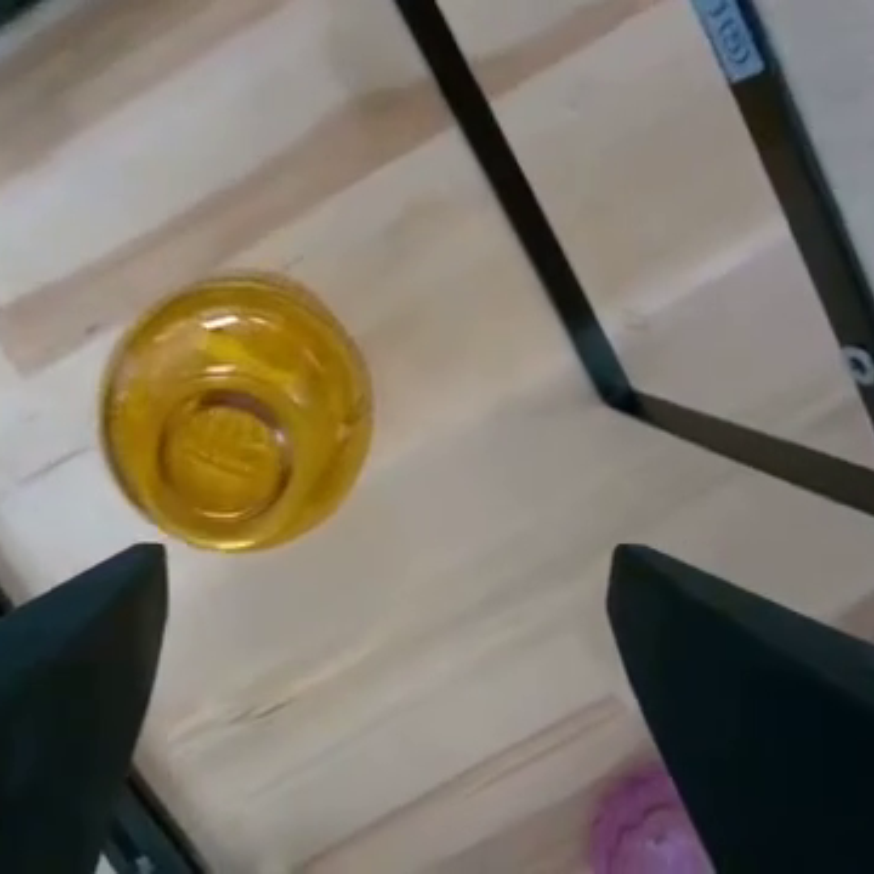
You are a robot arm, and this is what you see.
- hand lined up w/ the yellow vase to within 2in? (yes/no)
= Yes.
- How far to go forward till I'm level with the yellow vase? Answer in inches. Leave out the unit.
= 2.4
